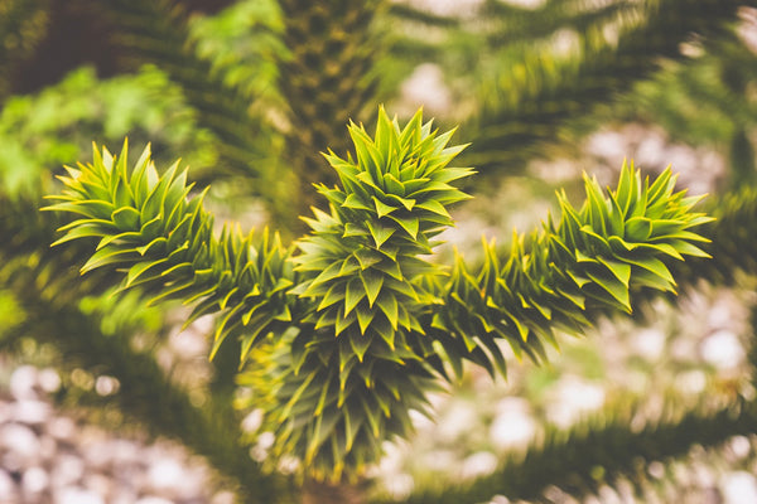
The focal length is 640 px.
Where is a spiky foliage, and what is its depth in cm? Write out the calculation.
Position in the image: (370, 280)
Edges: (82, 270), (698, 255)
Size in pixels = sqrt((698 - 82)^2 + (270 - 255)^2) = 616 px
Actual size: about 35.0 cm
Distance from the camera = focal length * actual size / size in pixels = 640 * 35.0 / 616 = 36.4 cm
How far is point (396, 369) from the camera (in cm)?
41.5
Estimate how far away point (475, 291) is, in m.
0.398
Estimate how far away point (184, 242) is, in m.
0.359
